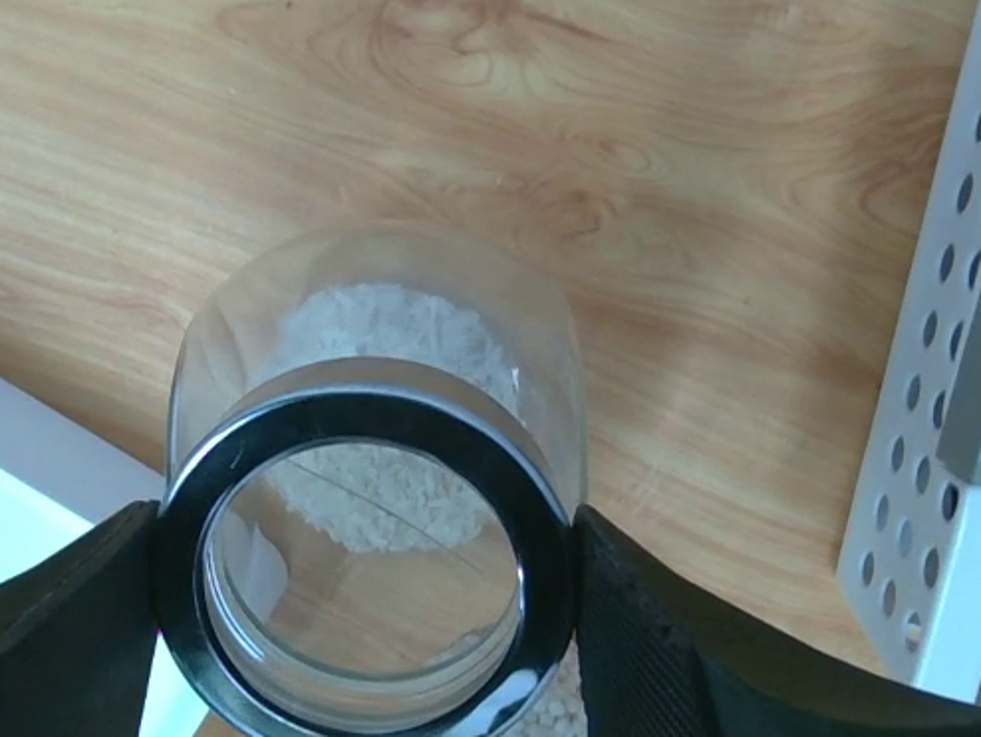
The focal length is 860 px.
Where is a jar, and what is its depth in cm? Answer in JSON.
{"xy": [380, 434], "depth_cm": 12.8}
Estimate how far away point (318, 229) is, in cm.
22.9
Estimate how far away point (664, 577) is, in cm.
10.5
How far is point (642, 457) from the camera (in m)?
0.231
